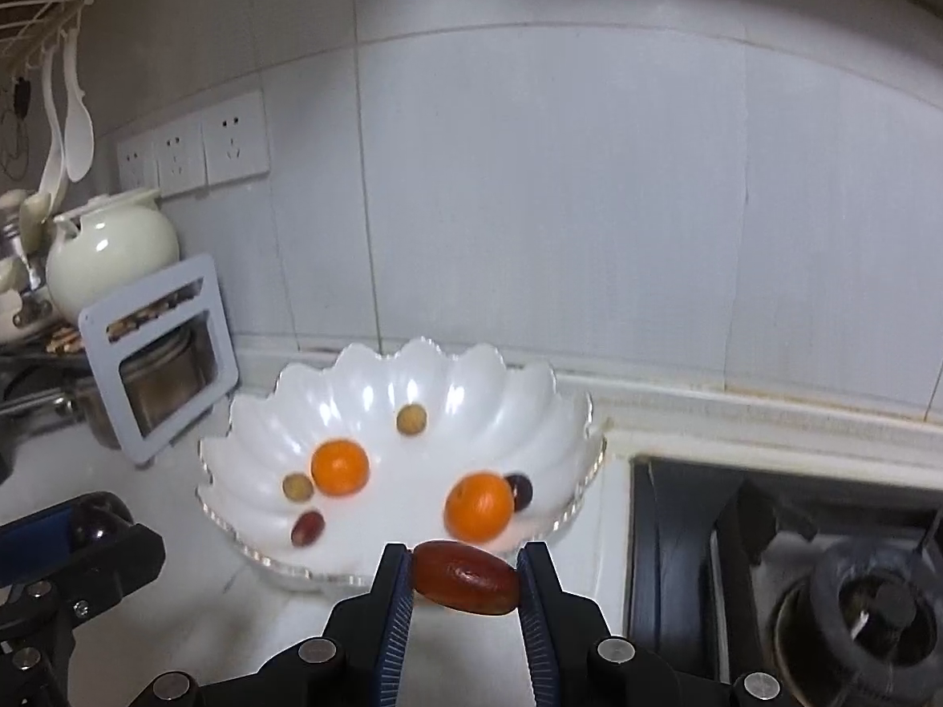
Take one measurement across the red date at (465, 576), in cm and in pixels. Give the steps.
Actual size ≈ 1.7 cm
Opposite edges: (456, 609), (474, 547)
Size in the image = √((474 - 456)² + (609 - 547)²) = 65 px
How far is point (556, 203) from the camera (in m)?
0.378
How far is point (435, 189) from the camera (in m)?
0.399
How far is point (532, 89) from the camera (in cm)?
33.0
